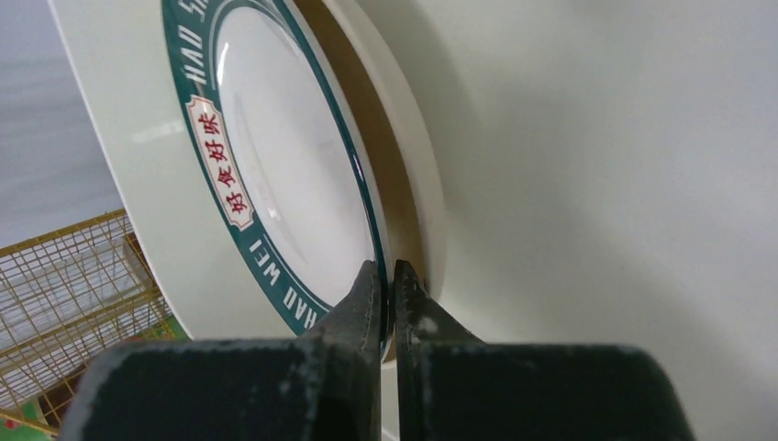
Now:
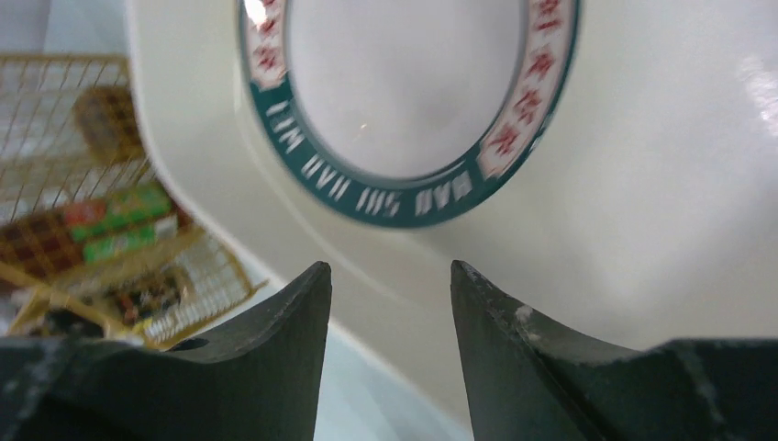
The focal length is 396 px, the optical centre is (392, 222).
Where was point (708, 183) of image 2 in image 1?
[723, 317]
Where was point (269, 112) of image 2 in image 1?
[251, 249]
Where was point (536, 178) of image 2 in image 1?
[508, 302]
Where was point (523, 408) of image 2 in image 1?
on the gripper
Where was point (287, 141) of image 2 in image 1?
[270, 273]
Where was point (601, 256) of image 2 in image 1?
hidden
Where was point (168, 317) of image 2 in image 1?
hidden
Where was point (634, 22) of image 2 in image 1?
[557, 126]
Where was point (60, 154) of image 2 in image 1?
[102, 305]
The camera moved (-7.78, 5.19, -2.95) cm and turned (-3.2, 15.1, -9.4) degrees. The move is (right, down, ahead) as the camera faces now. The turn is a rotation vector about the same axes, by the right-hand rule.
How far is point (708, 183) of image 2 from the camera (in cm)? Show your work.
Match in image 1: (723, 317)
Lens distortion: small
Without the rotation = (723, 317) rotated by (3.2, -15.1, 9.4) degrees = (558, 318)
Disparity in x = 558 - 708 = -150 px
Pixels from centre = 558 - 392 = 166 px
Depth = (focal length × move right - pixels from centre × move ahead) / disparity = (396 × (-7.78) - 166 × (-2.95)) / (-150) = (-3080.88 - (-489.7)) / (-150) = -2591.18 / (-150) = 17.3 cm
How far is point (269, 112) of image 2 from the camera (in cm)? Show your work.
Match in image 1: (251, 249)
Lens distortion: small
Without the rotation = (251, 249) rotated by (3.2, -15.1, 9.4) degrees = (117, 193)
Disparity in x = 117 - 269 = -152 px
Pixels from centre = 117 - 392 = -275 px
Depth = (focal length × move right - pixels from centre × move ahead) / disparity = (396 × (-7.78) - (-275) × (-2.95)) / (-152) = (-3080.88 - 811.25) / (-152) = -3892.13 / (-152) = 25.6 cm
